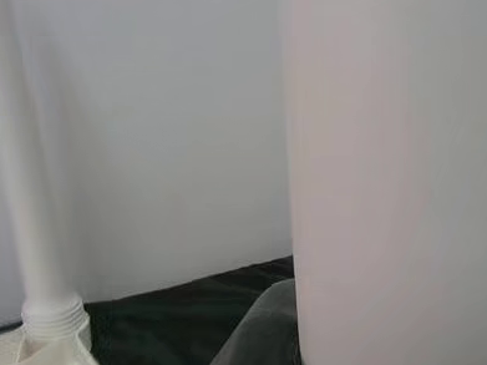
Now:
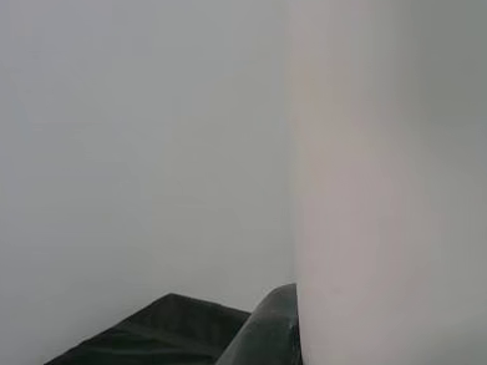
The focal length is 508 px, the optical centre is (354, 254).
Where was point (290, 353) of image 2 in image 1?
on the gripper
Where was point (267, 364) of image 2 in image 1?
on the gripper
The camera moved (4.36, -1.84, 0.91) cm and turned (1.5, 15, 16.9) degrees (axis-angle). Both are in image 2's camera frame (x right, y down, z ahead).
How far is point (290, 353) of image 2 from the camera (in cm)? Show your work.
Same point in image 1: it moves with the camera, so can't triangulate
Depth by eye ≈ 6.7 cm
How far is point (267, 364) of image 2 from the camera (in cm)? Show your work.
Same point in image 1: it moves with the camera, so can't triangulate
Depth by eye ≈ 6.3 cm
